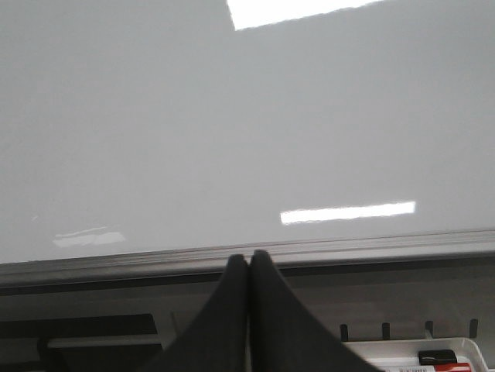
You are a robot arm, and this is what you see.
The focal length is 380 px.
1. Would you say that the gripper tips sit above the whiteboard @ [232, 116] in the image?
No
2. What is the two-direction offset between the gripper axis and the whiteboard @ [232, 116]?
Left by 0.5 in and up by 0.1 in
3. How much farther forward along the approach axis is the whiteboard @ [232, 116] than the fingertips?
9.3 in
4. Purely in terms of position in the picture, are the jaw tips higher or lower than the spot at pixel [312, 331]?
Higher
